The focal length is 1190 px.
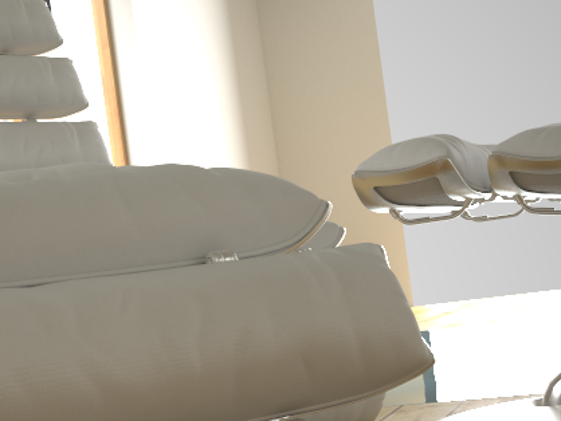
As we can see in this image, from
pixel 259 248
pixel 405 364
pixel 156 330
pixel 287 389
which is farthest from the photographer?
pixel 259 248

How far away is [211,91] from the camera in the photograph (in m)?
6.67

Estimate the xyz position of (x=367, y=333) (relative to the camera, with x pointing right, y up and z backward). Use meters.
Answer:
(0.07, -0.10, -0.96)

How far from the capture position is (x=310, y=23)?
7.67 metres

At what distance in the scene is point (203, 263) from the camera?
3.35ft

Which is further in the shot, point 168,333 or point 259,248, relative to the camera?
point 259,248

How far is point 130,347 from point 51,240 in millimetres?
150

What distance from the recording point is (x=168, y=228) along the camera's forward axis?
1.00 meters

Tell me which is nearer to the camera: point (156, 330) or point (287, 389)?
point (156, 330)

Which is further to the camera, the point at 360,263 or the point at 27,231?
the point at 360,263

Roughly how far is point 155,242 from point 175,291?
125 millimetres

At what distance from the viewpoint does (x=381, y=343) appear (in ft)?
3.18

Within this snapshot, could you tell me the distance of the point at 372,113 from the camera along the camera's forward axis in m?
7.55

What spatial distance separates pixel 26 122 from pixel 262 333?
5.23 ft

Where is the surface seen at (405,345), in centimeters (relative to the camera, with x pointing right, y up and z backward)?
(10, -11, -99)

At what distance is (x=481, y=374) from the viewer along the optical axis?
9.12ft

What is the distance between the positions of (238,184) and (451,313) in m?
5.03

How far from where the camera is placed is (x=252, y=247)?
3.47 ft

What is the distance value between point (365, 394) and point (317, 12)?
22.3 ft

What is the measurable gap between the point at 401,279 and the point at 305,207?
6.43 metres

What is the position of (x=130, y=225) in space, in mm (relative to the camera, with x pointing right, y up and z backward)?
(-124, -13, -983)

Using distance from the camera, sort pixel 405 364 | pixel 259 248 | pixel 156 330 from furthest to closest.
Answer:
1. pixel 259 248
2. pixel 405 364
3. pixel 156 330

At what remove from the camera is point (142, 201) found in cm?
100
